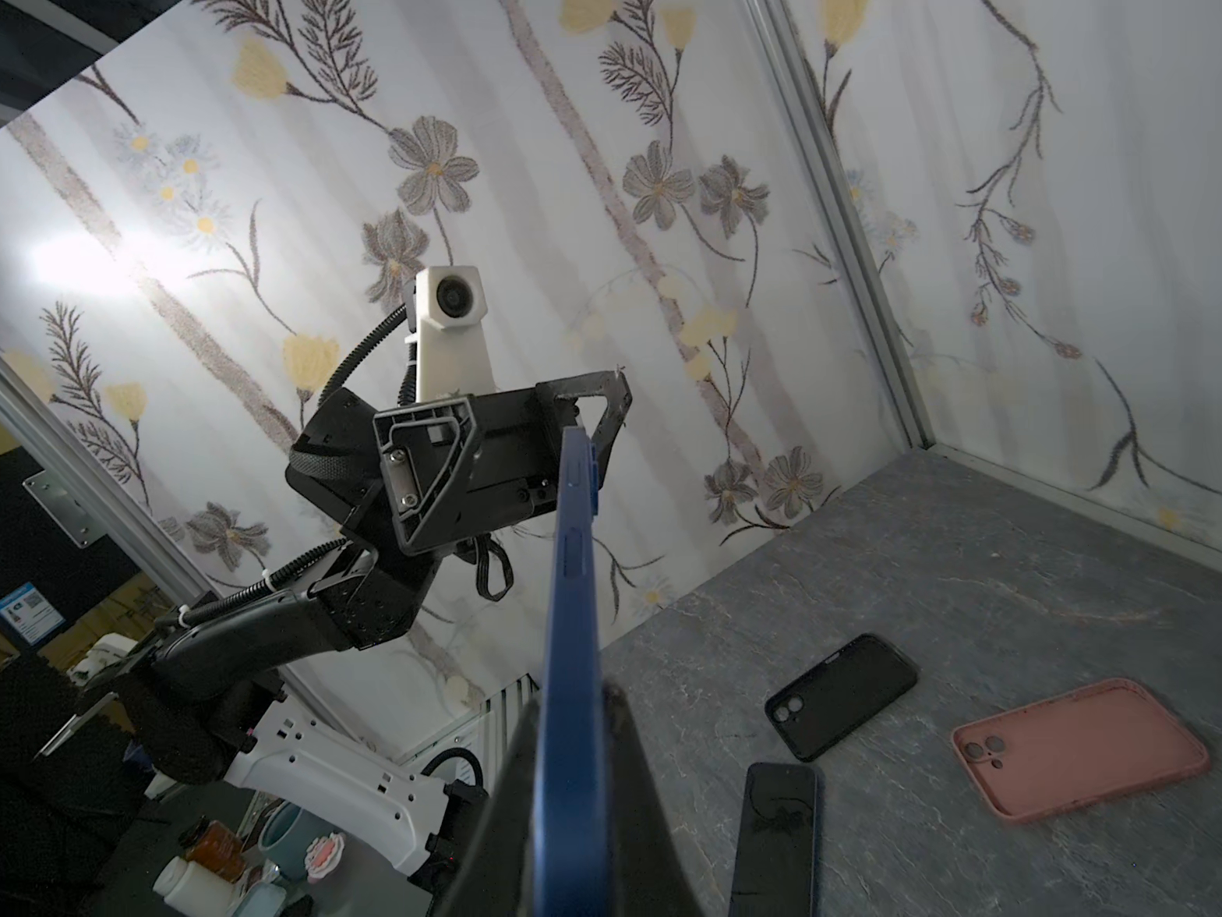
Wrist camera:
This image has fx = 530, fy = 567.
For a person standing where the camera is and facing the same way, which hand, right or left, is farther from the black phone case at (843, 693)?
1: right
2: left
2: left
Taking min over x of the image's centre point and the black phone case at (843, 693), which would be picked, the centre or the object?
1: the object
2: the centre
2: the centre
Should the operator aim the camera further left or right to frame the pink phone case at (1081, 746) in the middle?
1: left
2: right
2: right
